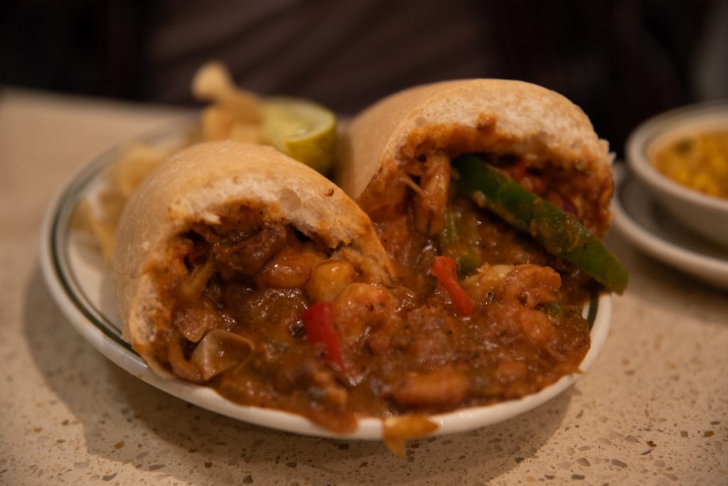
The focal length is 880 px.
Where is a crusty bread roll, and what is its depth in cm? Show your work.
Pixel: (212, 197)
Edges: (114, 249), (341, 190)
Size in pixels = √((341 - 114)² + (249 - 190)²) = 235 px
Physical size ≈ 9.3 cm
Depth = focal length · physical size / size in pixels = 880 · 9.3 / 235 = 34.8 cm
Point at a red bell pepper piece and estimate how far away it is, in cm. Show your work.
Pixel: (323, 330)
Edges: (312, 305), (341, 367)
Size in pixels = √((341 - 312)² + (367 - 305)²) = 68 px
Physical size ≈ 2.6 cm
Depth = focal length · physical size / size in pixels = 880 · 2.6 / 68 = 33.6 cm
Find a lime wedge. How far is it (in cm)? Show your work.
Pixel: (301, 130)
Edges: (263, 100), (334, 157)
Size in pixels = √((334 - 263)² + (157 - 100)²) = 91 px
Physical size ≈ 4.6 cm
Depth = focal length · physical size / size in pixels = 880 · 4.6 / 91 = 44.5 cm
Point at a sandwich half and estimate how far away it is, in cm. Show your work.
Pixel: (243, 274)
Edges: (169, 160), (343, 429)
Size in pixels = √((343 - 169)² + (429 - 160)²) = 320 px
Physical size ≈ 12.7 cm
Depth = focal length · physical size / size in pixels = 880 · 12.7 / 320 = 34.9 cm
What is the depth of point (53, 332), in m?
0.451
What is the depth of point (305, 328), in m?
0.350
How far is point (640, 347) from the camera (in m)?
0.426
